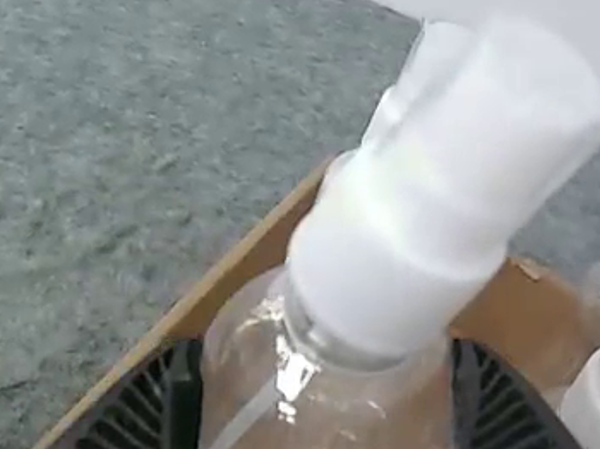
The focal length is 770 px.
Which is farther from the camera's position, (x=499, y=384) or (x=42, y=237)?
(x=42, y=237)

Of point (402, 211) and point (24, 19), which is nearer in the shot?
point (402, 211)

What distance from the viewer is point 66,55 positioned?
0.421 meters

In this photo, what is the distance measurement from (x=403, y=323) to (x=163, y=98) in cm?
32.5

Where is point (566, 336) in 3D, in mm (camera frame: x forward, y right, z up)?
(292, 102, -43)

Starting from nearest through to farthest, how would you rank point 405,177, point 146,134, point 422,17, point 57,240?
point 405,177 → point 57,240 → point 146,134 → point 422,17

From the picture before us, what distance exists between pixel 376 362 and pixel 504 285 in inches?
7.78

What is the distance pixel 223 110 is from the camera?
0.407m

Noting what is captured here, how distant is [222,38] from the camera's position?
1.475 feet

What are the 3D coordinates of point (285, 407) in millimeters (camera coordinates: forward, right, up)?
(114, -2, -27)

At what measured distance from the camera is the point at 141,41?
438 mm

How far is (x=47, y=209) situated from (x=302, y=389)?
0.260 meters

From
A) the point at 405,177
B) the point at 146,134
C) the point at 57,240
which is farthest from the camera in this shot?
the point at 146,134

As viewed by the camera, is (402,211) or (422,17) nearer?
(402,211)

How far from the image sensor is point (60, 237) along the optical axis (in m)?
0.338

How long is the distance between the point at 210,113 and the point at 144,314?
0.424 feet

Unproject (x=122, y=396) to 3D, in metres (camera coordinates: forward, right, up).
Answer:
(0.109, -0.024, -0.024)

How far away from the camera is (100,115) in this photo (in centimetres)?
39.3

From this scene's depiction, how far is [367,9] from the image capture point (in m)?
0.491

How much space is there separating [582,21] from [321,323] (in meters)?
0.394

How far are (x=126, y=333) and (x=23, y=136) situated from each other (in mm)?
125

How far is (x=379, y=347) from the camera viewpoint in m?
0.108

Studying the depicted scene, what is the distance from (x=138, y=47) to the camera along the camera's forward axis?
0.435 metres
